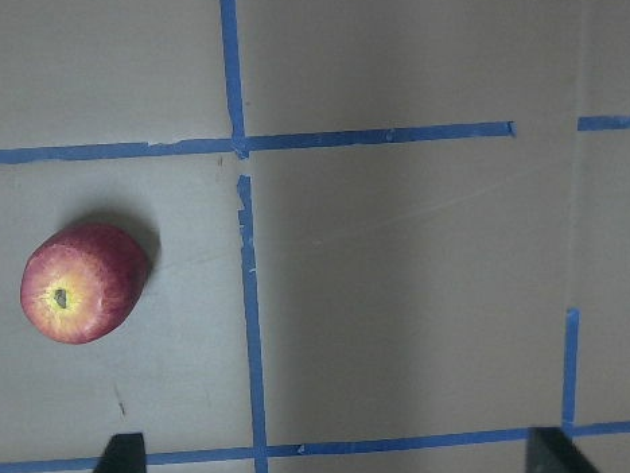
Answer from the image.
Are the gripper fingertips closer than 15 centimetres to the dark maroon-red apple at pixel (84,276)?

Nope

